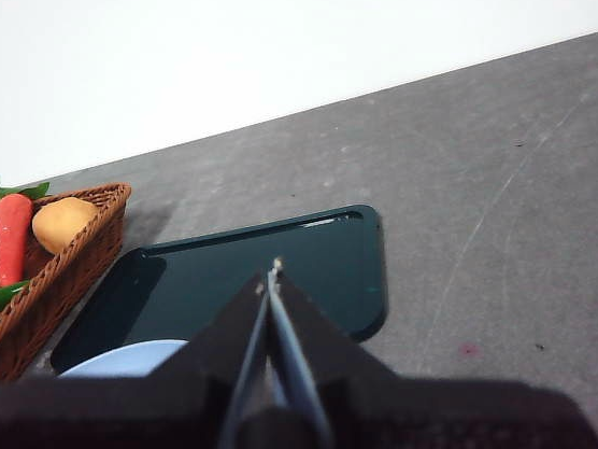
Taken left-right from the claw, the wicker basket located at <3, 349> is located 196 millimeters to the left.
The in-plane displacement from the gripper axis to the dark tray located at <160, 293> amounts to 96 millimeters to the left and 169 millimeters down.
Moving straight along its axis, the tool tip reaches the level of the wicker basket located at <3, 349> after 189 millimeters.
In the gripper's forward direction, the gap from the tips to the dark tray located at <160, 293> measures 263 millimeters.
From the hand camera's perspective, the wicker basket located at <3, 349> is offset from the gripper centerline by 169 millimeters down.
